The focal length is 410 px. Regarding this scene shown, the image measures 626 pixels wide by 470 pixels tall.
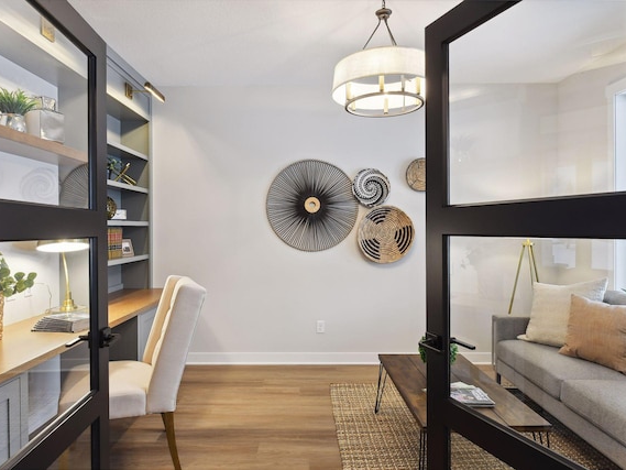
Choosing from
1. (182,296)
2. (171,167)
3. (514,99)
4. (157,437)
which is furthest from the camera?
(171,167)

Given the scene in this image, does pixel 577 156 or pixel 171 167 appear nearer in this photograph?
pixel 577 156

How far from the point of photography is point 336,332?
3.92m

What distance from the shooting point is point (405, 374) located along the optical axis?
97.2 inches

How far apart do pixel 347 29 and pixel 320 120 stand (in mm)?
1167

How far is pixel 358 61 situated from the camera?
83.9 inches

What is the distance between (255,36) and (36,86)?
2.11 m

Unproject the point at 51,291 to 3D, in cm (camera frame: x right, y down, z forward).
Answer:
(-75, 16, 114)

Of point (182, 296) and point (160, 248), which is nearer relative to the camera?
point (182, 296)

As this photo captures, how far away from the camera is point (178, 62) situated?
10.9 ft

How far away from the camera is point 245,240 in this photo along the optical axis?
388cm

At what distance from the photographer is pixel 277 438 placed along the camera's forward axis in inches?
96.9

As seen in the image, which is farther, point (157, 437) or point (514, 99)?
point (157, 437)

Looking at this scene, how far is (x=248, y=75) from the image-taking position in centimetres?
364

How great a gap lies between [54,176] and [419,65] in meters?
1.76

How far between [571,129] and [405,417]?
2.33m

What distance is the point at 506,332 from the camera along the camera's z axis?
3.66 ft

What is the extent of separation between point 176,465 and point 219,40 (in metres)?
2.73

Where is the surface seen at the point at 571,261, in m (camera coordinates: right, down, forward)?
(0.57, 0.06, 0.91)

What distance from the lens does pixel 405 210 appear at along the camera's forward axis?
3898mm

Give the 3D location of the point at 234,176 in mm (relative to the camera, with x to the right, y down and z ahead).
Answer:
(-749, -557, 3868)

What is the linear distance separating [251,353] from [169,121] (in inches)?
93.0

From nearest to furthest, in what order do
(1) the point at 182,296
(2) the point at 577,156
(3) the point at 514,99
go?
(2) the point at 577,156 < (3) the point at 514,99 < (1) the point at 182,296
